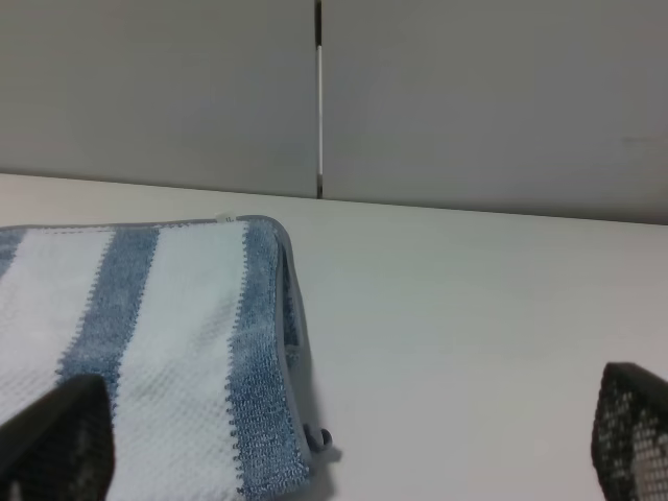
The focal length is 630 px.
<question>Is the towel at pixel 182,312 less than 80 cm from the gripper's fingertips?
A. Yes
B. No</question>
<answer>A</answer>
